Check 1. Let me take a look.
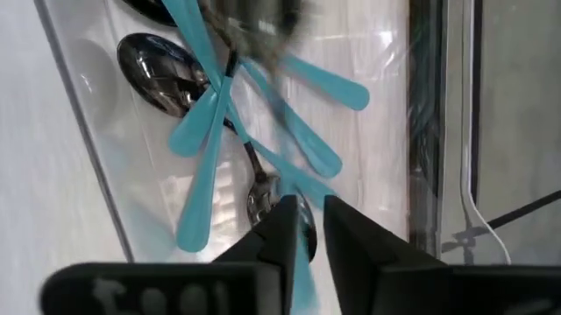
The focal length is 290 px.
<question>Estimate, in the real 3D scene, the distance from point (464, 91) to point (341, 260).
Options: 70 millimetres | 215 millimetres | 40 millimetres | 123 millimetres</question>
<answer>215 millimetres</answer>
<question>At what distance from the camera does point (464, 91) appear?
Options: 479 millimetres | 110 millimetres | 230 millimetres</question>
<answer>230 millimetres</answer>
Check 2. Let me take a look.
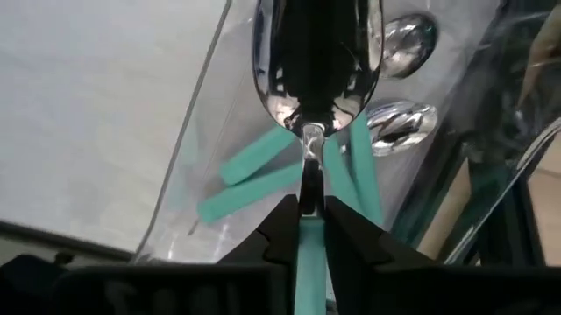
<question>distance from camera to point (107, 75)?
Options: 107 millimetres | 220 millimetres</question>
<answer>220 millimetres</answer>
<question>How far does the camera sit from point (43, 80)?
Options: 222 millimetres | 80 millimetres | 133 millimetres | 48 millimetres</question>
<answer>222 millimetres</answer>
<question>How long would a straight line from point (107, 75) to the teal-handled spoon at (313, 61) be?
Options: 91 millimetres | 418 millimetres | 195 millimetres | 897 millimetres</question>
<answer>195 millimetres</answer>
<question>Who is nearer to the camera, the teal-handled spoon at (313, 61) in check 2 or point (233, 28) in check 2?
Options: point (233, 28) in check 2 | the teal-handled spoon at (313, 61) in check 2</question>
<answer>the teal-handled spoon at (313, 61) in check 2</answer>
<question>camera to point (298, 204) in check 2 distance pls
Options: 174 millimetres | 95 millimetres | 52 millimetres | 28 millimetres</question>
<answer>95 millimetres</answer>
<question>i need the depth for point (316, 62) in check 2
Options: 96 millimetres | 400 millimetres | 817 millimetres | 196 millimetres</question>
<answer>96 millimetres</answer>
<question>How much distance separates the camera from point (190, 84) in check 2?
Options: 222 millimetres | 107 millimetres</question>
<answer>222 millimetres</answer>
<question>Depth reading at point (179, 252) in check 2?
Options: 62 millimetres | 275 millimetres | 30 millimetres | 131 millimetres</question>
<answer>275 millimetres</answer>
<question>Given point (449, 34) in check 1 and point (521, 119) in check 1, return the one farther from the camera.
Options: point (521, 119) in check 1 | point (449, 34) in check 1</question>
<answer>point (521, 119) in check 1</answer>
